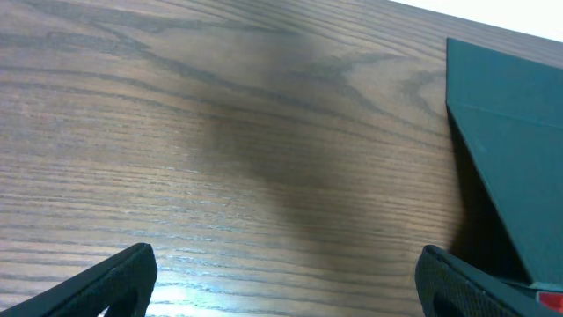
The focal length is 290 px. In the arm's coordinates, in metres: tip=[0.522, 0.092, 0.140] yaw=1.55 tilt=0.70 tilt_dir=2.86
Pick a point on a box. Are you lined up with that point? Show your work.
Box: pixel (510, 132)
Spot straight below the gripper: (244, 236)
Gap right in the picture: about 0.280 m
Gap up in the picture: about 0.108 m
Picture right, in the arm's axes = (cos(yaw), sin(yaw)) = (cos(1.55), sin(1.55)) = (0.021, 1.000)
Picture up, in the arm's axes = (-sin(yaw), cos(yaw)) = (-1.000, 0.021)
Move = gap right * picture right + gap up * picture up = 0.280 * (0.021, 1.000) + 0.108 * (-1.000, 0.021) = (-0.102, 0.282) m
Goal = tip + move = (0.522, 0.092) + (-0.102, 0.282) = (0.420, 0.374) m
Length of the move = sqrt((-0.102)^2 + 0.282^2) = 0.300 m
Lined up (within 0.02 m)? 0.300 >= 0.02, so no
